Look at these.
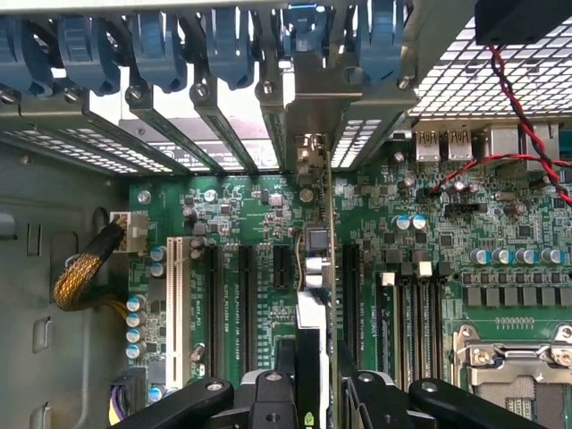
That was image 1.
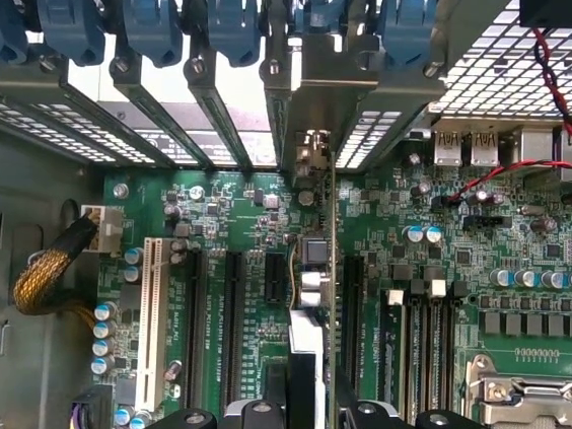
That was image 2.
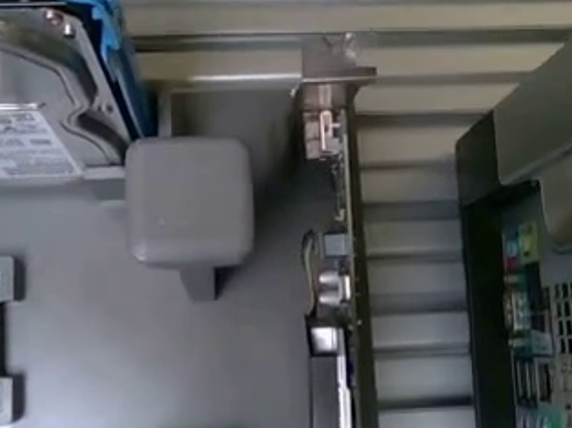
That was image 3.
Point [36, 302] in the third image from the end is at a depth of 15.3 cm.
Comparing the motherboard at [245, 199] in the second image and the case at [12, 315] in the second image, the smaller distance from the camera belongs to the case.
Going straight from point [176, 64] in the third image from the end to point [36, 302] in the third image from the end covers 12.6 cm.
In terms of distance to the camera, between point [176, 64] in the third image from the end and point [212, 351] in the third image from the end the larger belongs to point [212, 351] in the third image from the end.
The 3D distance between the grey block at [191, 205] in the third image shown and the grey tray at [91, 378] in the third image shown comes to 15.3 cm.
